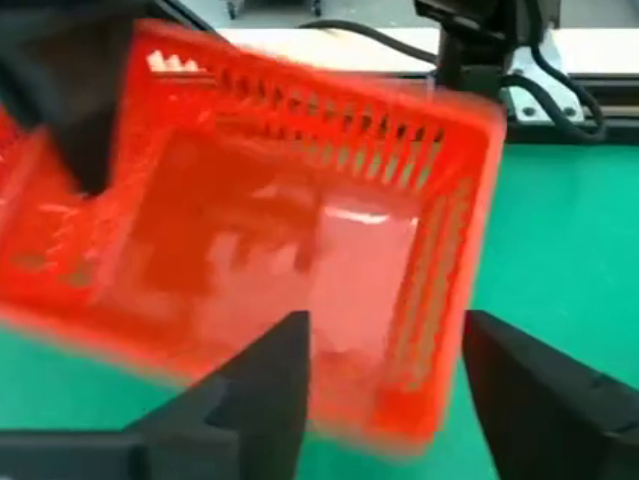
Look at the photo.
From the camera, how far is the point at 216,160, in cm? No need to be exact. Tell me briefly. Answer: The camera sees the point at 216,160 at a depth of 21 centimeters.
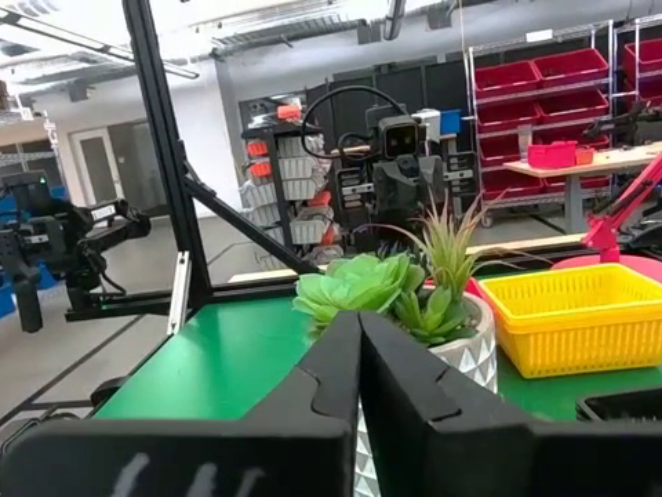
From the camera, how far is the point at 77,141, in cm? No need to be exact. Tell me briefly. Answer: The camera sees the point at 77,141 at a depth of 473 centimeters.
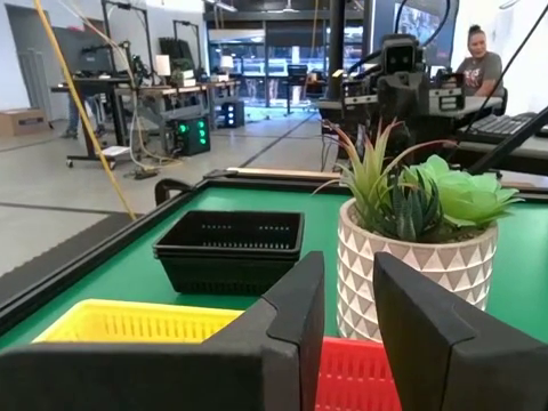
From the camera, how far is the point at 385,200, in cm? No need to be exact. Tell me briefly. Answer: The camera sees the point at 385,200 at a depth of 28 centimeters.
